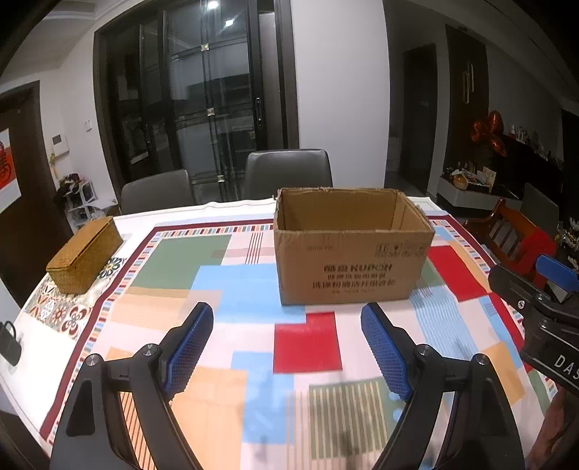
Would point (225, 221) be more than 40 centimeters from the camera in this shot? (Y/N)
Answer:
Y.
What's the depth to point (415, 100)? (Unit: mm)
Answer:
2270 millimeters.
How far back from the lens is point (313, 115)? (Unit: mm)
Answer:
1182 millimeters.
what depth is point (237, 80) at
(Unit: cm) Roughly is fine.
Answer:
114 centimeters.
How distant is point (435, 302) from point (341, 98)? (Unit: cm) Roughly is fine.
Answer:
126 centimeters.
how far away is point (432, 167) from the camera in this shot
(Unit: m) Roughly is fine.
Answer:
2.22 meters.
